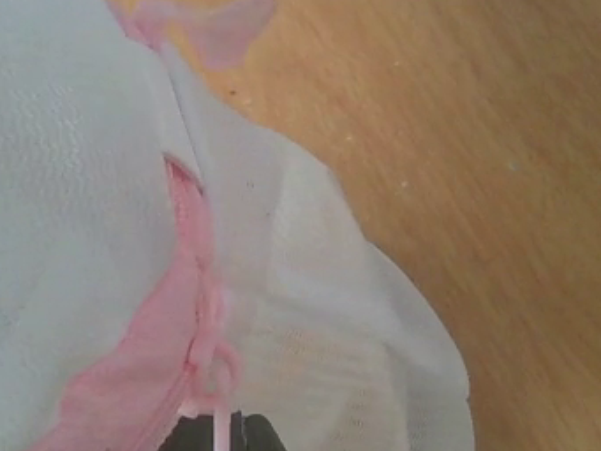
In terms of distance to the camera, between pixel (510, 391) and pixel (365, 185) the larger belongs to pixel (365, 185).
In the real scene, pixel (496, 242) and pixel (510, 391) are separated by 50 mm, point to point.
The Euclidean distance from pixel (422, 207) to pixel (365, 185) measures 24 mm.
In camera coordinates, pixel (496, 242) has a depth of 246 mm.
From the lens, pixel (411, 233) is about 258 mm away.
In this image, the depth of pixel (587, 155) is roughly 243 mm.
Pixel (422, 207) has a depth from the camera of 261 mm.
